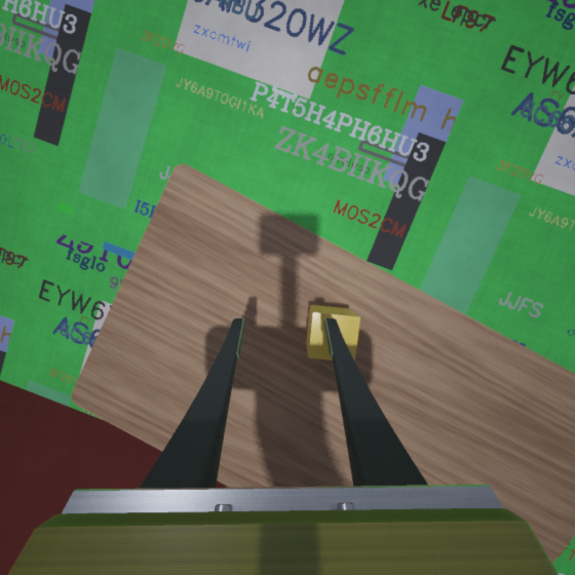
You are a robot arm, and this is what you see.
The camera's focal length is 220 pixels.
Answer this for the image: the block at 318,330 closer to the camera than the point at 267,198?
Yes
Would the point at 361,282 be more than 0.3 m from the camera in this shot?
No
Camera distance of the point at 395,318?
Estimated at 18.5 cm.
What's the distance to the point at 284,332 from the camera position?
The point at 284,332 sits about 19.0 cm away.
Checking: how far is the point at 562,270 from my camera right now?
Maybe 17.7 cm.
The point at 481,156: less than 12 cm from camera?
No
